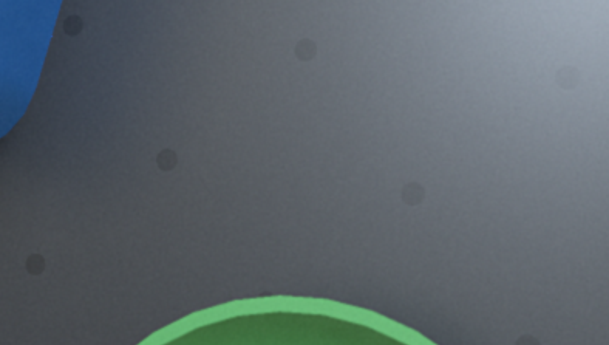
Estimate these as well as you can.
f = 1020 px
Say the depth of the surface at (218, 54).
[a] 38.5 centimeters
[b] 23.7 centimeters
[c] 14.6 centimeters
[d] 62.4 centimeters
[b]
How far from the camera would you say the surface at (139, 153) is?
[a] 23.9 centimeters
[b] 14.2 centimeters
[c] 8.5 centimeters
[a]
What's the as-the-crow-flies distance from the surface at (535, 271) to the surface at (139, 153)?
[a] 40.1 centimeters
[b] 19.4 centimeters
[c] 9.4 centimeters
[c]
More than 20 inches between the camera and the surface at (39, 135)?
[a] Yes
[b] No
[b]
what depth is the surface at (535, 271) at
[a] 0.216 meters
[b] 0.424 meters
[a]
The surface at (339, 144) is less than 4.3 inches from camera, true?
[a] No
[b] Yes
[a]
